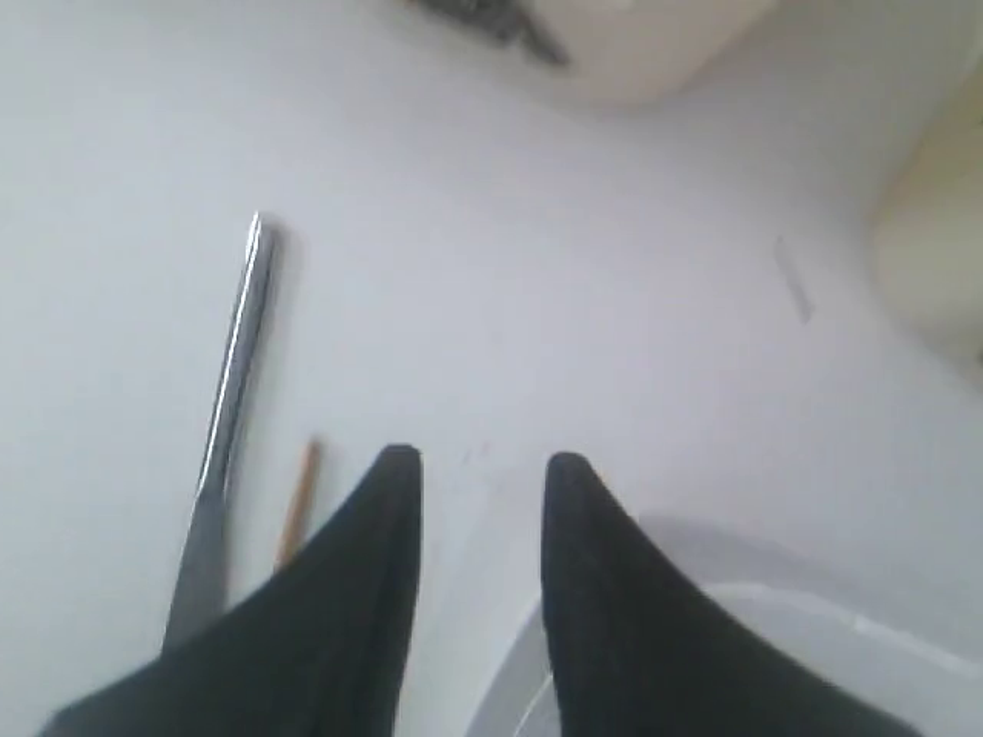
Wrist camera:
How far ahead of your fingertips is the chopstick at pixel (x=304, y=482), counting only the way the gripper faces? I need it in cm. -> 15.0 centimetres
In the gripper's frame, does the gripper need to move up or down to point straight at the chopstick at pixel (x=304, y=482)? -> down
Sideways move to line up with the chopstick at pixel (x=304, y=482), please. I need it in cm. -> 6.8 centimetres left
